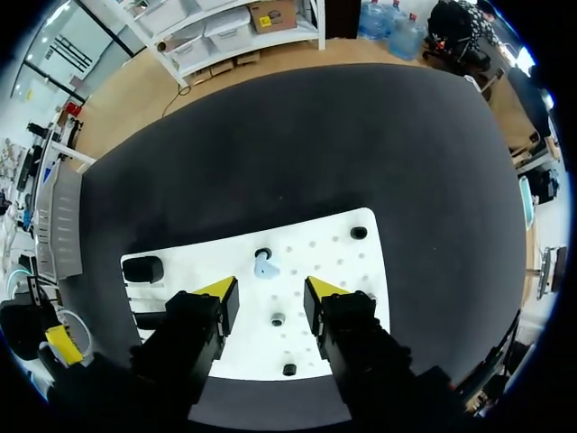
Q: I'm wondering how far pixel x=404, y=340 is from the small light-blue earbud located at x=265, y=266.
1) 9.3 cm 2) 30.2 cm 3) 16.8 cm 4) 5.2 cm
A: 3
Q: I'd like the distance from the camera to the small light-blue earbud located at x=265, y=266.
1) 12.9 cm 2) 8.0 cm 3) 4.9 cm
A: 1
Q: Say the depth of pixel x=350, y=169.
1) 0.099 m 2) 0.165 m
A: 2
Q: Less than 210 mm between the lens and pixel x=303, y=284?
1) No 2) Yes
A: 2
